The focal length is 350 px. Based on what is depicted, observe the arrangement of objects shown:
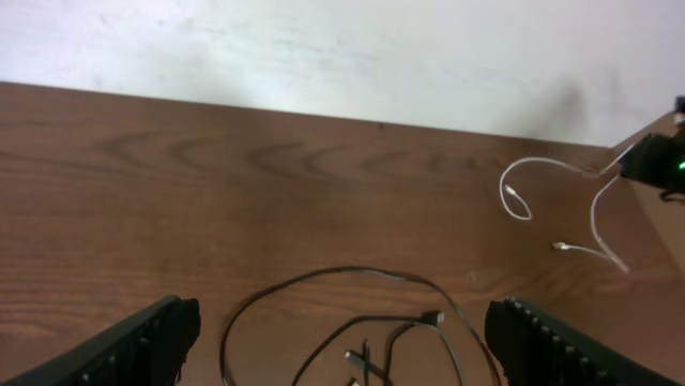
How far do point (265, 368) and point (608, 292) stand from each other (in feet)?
2.069

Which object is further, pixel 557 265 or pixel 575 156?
pixel 575 156

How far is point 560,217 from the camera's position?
703 mm

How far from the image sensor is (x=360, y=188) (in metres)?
0.591

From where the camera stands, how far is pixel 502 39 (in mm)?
543

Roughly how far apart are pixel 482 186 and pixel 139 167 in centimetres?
59.1

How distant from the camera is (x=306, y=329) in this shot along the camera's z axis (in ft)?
1.495

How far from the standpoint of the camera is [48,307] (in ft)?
1.266

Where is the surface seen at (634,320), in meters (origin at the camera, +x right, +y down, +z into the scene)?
(0.529, 0.231, 0.629)

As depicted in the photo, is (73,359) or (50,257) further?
(50,257)

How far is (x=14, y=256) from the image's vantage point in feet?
1.309

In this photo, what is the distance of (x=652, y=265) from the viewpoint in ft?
2.349

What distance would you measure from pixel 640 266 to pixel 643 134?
1.084 ft

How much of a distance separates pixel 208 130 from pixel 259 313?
0.299 metres

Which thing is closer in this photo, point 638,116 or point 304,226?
point 304,226

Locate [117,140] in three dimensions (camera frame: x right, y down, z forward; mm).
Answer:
(-332, -76, 502)

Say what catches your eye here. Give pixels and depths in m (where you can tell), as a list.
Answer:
- pale wall [343,54]: 0.528 m
- black cable [352,268]
- white cable [546,161]

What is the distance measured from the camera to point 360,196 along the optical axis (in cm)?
58.3
